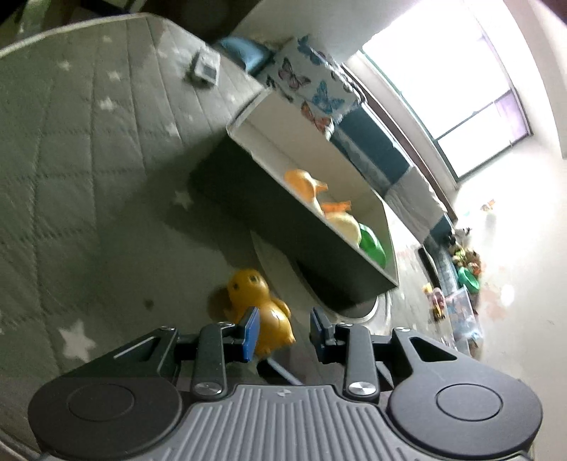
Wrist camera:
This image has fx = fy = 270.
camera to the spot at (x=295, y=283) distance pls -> 29.8 cm from the camera.
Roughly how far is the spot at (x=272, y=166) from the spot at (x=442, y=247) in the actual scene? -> It's about 251.3 cm.
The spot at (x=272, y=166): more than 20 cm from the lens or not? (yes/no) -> yes
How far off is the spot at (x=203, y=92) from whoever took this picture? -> 35.3 cm or so.
